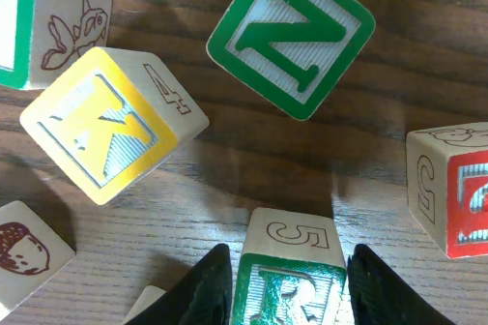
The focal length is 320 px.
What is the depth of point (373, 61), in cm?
10.2
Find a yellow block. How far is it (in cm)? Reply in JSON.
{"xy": [93, 122], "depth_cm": 7.7}
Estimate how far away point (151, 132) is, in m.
0.078
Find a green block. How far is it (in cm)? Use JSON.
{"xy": [288, 40], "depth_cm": 7.2}
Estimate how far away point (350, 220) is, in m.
0.115
